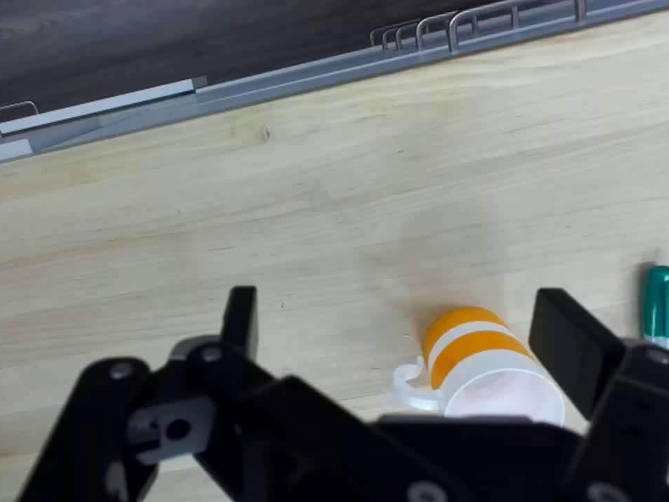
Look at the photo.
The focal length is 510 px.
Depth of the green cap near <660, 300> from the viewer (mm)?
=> The green cap near <660, 300> sits about 374 millimeters away.
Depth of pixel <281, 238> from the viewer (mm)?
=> Pixel <281, 238> sits about 358 millimeters away.
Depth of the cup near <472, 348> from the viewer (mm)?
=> The cup near <472, 348> sits about 334 millimeters away.
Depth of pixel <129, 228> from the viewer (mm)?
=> Pixel <129, 228> sits about 349 millimeters away.
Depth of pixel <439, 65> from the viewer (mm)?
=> Pixel <439, 65> sits about 320 millimeters away.
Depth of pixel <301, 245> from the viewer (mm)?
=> Pixel <301, 245> sits about 361 millimeters away.
